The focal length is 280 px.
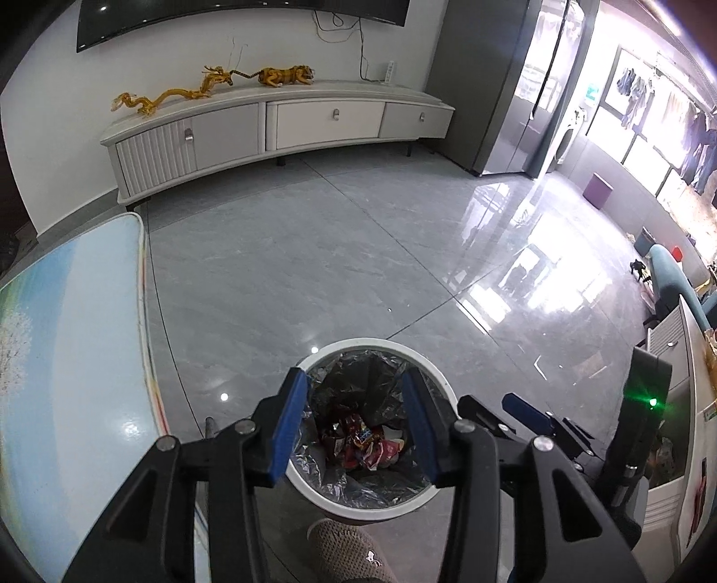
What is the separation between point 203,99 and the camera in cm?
69.4

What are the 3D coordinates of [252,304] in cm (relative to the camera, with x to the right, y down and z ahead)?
(-27.2, 0.5, 69.9)

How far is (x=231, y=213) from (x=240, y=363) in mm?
600

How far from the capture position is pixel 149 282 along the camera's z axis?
26.63 inches

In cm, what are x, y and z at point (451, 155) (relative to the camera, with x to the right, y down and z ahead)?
(63.7, -96.3, 154.0)

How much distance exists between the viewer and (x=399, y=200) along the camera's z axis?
1.132 meters

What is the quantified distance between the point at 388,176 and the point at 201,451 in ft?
4.541

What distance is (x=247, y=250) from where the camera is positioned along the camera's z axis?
2.653 ft

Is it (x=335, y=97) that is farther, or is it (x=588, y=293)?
(x=588, y=293)

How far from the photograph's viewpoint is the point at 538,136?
148.6 centimetres

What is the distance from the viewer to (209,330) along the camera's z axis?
62.9cm

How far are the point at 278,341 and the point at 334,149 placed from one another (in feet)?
3.892

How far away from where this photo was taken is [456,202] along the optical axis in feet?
4.045

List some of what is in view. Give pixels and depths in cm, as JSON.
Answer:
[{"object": "long white TV cabinet", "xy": [278, 121], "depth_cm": 89.5}, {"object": "round white trash bin", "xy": [403, 354], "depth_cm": 38.1}]

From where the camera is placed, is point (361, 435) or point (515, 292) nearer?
point (361, 435)

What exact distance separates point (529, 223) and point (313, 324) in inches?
53.42

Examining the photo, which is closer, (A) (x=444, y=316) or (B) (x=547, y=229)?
(A) (x=444, y=316)

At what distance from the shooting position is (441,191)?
1.264 m
